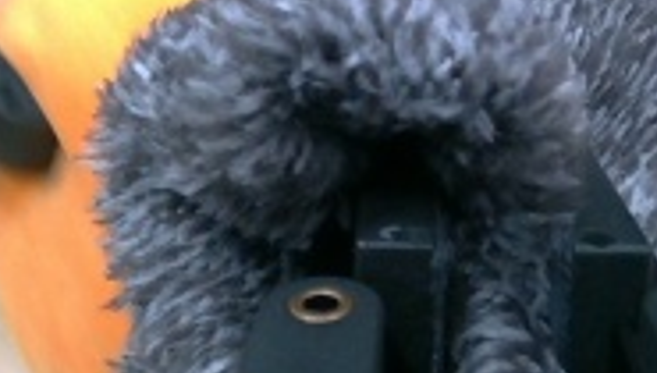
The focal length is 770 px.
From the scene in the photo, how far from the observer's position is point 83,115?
137 millimetres

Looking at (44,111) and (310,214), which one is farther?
(44,111)

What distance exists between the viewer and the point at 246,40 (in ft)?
0.255

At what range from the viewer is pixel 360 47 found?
2.96 inches

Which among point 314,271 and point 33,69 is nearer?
point 314,271

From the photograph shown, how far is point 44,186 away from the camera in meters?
0.142

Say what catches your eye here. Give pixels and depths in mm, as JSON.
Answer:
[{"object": "orange ball", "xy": [55, 55], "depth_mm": 139}]

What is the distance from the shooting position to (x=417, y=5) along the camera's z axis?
0.076 m

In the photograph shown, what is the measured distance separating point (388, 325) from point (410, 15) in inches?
1.19

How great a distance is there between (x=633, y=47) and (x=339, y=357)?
66 millimetres

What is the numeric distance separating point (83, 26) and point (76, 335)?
5.5 centimetres

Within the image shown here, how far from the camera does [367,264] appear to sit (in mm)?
73

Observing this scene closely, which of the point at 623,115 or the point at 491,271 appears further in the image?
the point at 623,115

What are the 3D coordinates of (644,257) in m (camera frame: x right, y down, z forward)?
(0.029, 0.007, 0.070)

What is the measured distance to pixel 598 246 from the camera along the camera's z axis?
0.071 metres

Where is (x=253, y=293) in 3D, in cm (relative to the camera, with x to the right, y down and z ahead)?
(-0.8, 1.1, 8.6)

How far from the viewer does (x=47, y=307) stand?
0.476 ft
